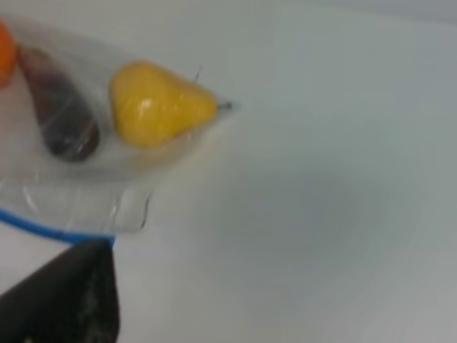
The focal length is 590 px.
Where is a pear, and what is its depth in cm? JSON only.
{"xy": [157, 102], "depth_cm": 51.3}
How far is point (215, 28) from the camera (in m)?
0.686
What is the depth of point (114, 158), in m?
0.526
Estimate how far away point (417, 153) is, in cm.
56.7
